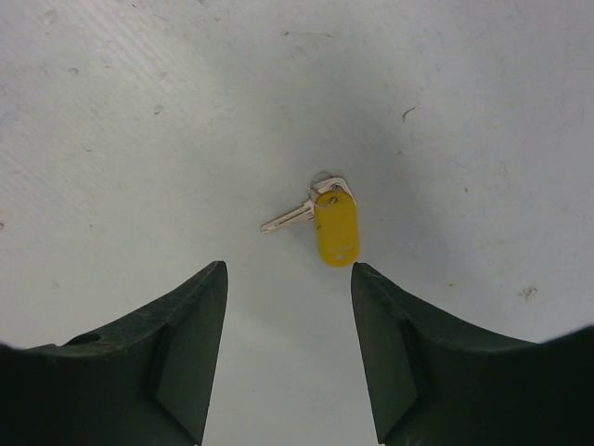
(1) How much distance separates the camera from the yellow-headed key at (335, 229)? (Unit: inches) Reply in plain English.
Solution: Around 7.7 inches.
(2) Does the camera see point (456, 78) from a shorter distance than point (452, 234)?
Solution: Yes.
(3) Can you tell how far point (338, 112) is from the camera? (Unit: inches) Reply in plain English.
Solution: It's about 6.7 inches away.
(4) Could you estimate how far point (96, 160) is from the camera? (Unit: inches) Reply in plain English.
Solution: 7.1 inches from the camera.
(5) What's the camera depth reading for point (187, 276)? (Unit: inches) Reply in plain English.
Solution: 8.6 inches.
